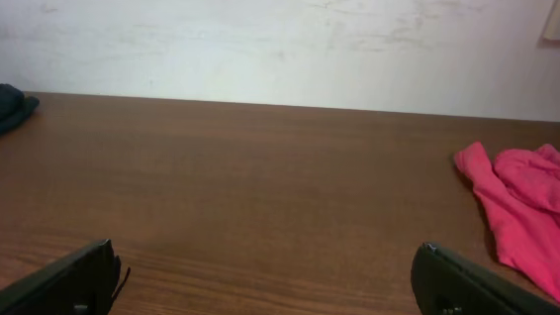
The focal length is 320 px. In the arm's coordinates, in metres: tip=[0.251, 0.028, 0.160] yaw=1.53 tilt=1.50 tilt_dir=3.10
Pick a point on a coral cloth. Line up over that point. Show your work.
Coral cloth: pixel (529, 190)
Going straight down, the gripper lands: below the picture
Gap right in the picture: about 0.299 m
Gap up in the picture: about 0.226 m
Picture right, in the arm's axes = (cos(yaw), sin(yaw)) = (cos(1.53), sin(1.53)) = (0.041, 0.999)
Picture up, in the arm's axes = (-sin(yaw), cos(yaw)) = (-0.999, 0.041)
Move = gap right * picture right + gap up * picture up = 0.299 * (0.041, 0.999) + 0.226 * (-0.999, 0.041) = (-0.214, 0.308) m
Target = tip + move = (0.251, 0.028) + (-0.214, 0.308) = (0.037, 0.336) m
Length of the move = sqrt((-0.214)^2 + 0.308^2) = 0.375 m
Lined up before moving (within 0.02 m)? 0.375 >= 0.02, so no
